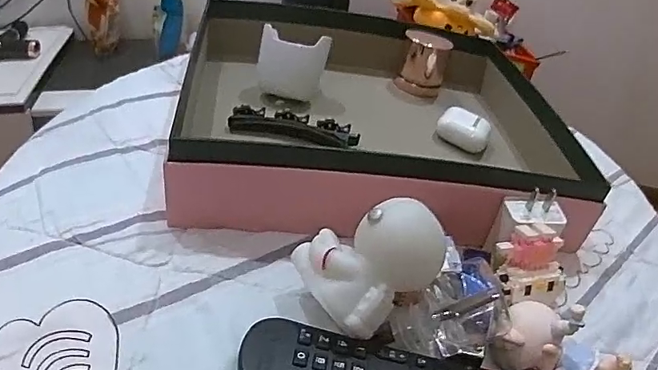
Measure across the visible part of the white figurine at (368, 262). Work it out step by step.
Actual size ≈ 6.5 cm
Endpoints: (320, 303), (429, 211)
Size in pixels = √((429 − 320)² + (303 − 211)²) = 143 px
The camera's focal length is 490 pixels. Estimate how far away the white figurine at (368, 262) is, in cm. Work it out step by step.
Depth = focal length × actual size / size in pixels = 490 × 6.5 / 143 = 22.3 cm
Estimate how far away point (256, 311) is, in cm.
24.5
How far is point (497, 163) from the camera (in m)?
0.36
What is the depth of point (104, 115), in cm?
34.9
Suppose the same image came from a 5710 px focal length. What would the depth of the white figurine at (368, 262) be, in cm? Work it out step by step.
Depth = focal length × actual size / size in pixels = 5710 × 6.5 / 143 = 259.5 cm
